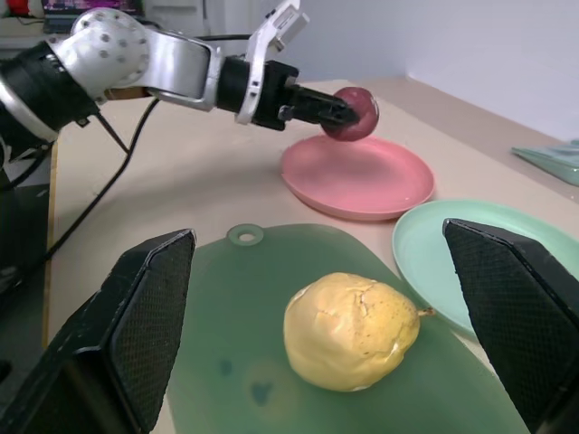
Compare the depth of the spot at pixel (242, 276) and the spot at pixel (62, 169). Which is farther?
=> The spot at pixel (62, 169) is further.
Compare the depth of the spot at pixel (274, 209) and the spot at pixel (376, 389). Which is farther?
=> The spot at pixel (274, 209) is further.
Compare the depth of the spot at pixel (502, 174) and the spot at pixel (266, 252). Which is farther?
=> The spot at pixel (502, 174) is further.
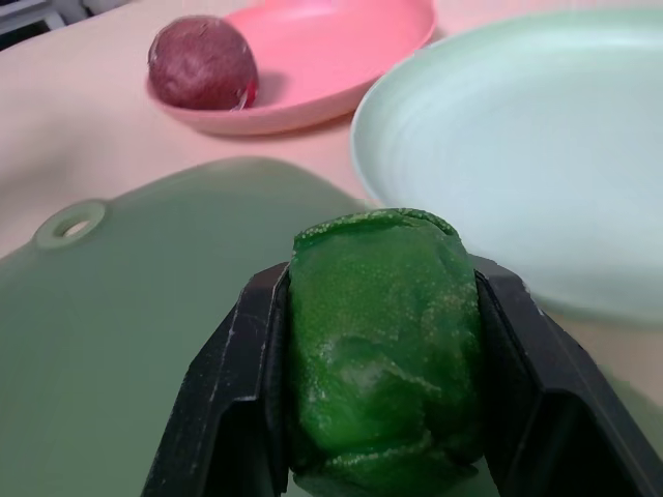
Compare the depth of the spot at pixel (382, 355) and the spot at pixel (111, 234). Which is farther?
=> The spot at pixel (111, 234) is further.
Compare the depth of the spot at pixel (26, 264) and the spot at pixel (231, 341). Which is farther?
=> The spot at pixel (26, 264) is further.
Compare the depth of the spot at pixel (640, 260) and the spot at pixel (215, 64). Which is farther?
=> The spot at pixel (215, 64) is further.
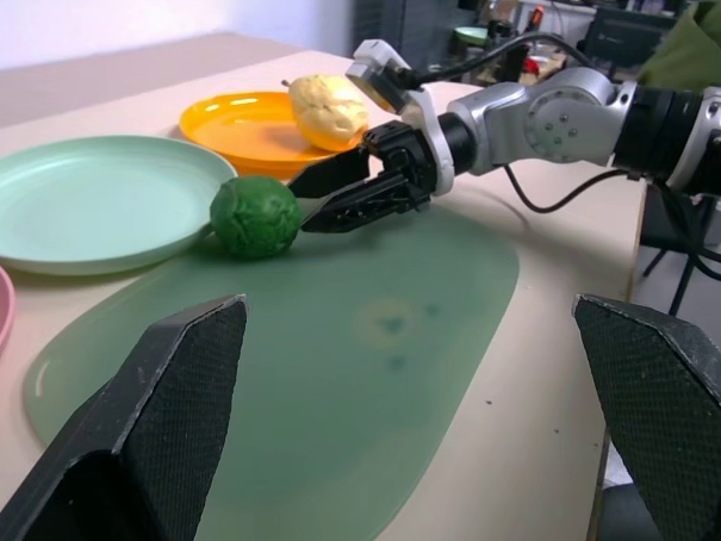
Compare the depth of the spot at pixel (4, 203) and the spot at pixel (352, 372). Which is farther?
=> The spot at pixel (4, 203) is further.
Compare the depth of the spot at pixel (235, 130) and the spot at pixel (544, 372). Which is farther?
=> The spot at pixel (235, 130) is further.
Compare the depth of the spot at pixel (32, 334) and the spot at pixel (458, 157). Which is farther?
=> The spot at pixel (458, 157) is further.
